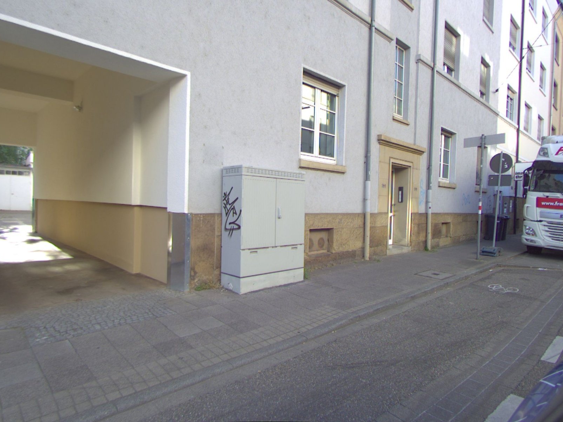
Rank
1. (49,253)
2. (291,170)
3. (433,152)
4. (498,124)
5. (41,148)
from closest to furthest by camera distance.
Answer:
(291,170) < (49,253) < (433,152) < (41,148) < (498,124)

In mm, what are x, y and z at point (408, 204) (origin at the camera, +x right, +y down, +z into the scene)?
(3648, -180, 10134)

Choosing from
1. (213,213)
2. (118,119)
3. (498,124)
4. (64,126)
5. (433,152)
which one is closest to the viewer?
(213,213)

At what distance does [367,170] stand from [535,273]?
168 inches

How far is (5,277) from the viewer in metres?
5.52

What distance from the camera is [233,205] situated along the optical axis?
17.4 ft

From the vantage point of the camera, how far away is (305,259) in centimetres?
690

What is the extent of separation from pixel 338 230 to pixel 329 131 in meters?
2.26

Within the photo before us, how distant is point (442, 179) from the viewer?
38.1 feet

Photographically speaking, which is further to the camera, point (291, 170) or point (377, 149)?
point (377, 149)

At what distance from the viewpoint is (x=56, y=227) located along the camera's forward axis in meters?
10.4

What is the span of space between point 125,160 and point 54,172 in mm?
5554

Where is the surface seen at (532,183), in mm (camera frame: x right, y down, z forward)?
(7840, -841, 11130)

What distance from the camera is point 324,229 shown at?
7.59 meters

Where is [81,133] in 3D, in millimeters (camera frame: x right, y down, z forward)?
(-4828, -1810, 8283)

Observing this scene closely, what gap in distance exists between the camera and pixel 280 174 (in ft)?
18.4

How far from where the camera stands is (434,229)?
11.3 m

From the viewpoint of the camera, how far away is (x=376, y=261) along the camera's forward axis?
792cm

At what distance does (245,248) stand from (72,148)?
21.0 ft

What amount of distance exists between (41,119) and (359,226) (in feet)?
36.0

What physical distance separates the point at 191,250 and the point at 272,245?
4.13 ft

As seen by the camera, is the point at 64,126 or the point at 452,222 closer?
the point at 64,126

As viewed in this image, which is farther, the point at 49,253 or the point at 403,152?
the point at 403,152
